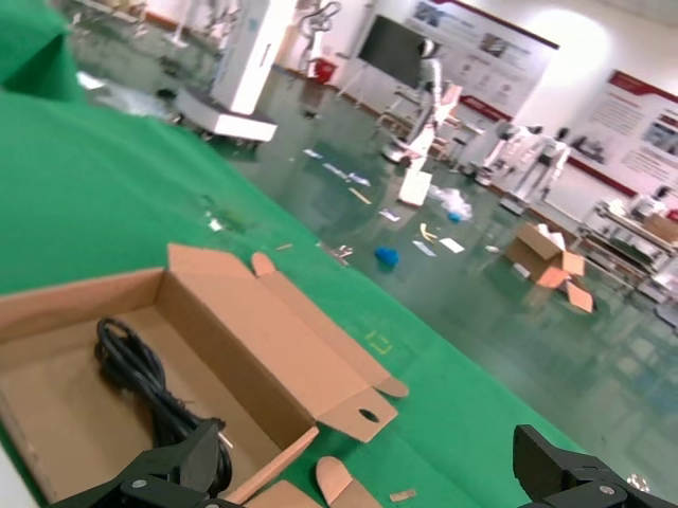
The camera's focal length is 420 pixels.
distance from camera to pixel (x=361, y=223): 3.27 metres
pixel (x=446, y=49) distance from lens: 6.57 metres
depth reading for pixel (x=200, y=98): 2.94 metres
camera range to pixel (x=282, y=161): 3.63 metres
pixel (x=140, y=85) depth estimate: 3.41 metres
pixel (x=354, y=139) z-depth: 5.76 metres
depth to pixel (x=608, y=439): 2.42 metres
